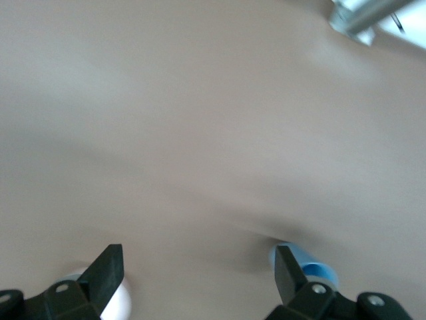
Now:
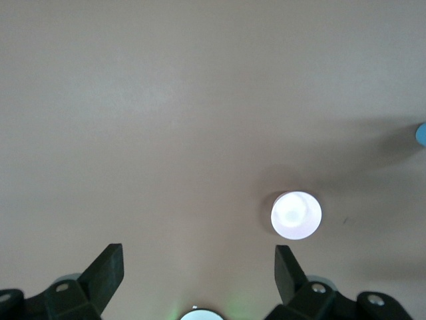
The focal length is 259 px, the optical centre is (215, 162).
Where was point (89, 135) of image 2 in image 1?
out of view
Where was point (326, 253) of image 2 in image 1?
out of view
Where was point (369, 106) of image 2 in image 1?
[233, 202]
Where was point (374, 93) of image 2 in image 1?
[243, 190]
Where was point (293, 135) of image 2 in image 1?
[130, 202]
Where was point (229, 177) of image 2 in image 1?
[28, 223]
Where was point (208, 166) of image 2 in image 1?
[3, 198]
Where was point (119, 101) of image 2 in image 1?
out of view
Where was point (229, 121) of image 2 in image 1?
[53, 152]
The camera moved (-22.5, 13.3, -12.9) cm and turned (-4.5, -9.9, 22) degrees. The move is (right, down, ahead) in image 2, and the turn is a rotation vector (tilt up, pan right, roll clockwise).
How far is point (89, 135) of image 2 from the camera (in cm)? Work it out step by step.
Match in image 1: out of view, so can't triangulate
Depth ≈ 62.4 cm
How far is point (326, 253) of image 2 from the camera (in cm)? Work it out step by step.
Match in image 1: out of view, so can't triangulate
Depth ≈ 65.6 cm
